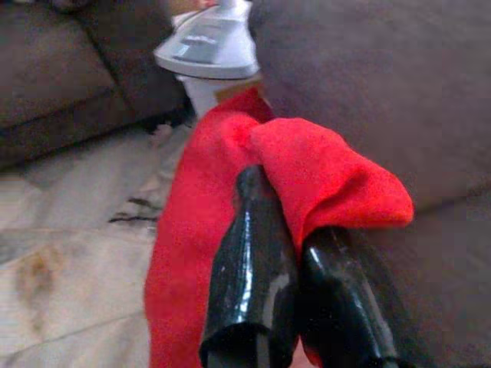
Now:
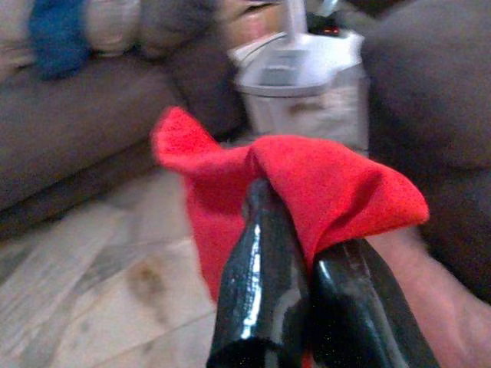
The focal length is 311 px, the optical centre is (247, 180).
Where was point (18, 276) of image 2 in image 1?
out of view
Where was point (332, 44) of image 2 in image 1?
hidden
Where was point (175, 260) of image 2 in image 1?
[74, 255]
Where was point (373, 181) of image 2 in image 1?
on the gripper
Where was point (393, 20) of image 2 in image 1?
out of view
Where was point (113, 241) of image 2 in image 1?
[15, 223]
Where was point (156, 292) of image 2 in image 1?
[42, 292]
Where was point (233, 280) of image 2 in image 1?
on the gripper
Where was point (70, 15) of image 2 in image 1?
out of view
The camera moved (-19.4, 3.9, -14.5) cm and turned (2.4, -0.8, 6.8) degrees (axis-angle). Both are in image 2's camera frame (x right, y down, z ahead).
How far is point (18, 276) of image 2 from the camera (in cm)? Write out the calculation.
Match in image 1: out of view, so can't triangulate
Depth ≈ 107.4 cm
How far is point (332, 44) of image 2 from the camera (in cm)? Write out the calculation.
Match in image 1: hidden, so can't triangulate
Depth ≈ 80.0 cm
